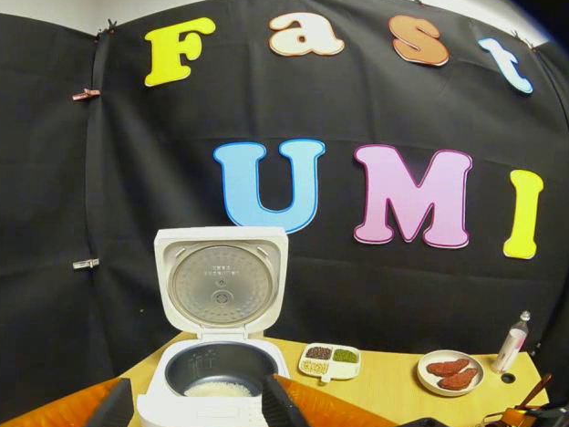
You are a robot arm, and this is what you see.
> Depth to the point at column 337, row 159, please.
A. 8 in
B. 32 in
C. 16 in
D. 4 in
B
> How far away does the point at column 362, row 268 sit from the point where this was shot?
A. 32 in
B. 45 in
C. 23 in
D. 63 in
A
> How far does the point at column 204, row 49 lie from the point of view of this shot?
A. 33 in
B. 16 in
A
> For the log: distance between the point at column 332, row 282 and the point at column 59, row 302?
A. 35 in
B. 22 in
A
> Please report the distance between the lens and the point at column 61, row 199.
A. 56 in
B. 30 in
B
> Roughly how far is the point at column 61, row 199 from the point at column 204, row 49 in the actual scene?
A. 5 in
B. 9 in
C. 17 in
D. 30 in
D
